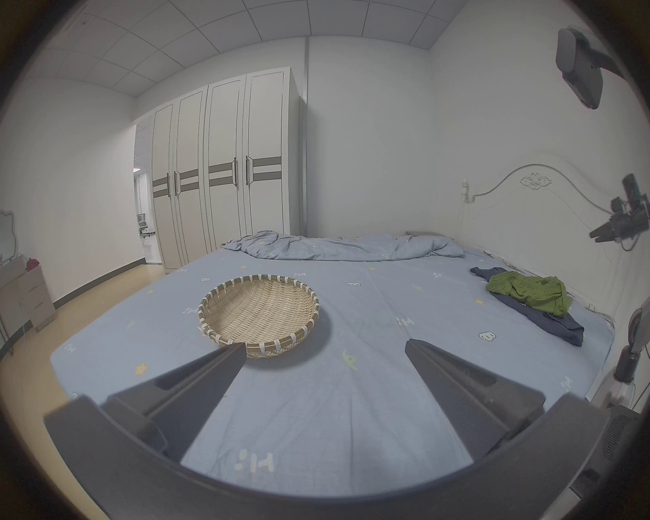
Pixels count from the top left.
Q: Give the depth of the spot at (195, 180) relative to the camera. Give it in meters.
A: The distance between the camera and the spot at (195, 180) comes out to 1.28 m.
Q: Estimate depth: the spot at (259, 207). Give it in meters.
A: The distance between the camera and the spot at (259, 207) comes out to 1.37 m.
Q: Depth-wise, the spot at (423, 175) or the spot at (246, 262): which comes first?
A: The nearer to the camera, of the spot at (423, 175) and the spot at (246, 262), is the spot at (246, 262).
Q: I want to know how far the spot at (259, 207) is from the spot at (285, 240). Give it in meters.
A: The 3D distance between the spot at (259, 207) and the spot at (285, 240) comes to 0.52 m.
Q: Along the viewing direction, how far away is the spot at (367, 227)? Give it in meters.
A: From where the picture was taken, the spot at (367, 227) is about 1.92 m away.
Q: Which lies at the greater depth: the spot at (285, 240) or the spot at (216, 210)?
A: Ranking the spot at (285, 240) and the spot at (216, 210) by depth, the farther comes out as the spot at (216, 210).
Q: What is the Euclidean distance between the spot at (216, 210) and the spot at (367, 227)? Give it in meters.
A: The 3D distance between the spot at (216, 210) and the spot at (367, 227) comes to 1.54 m.
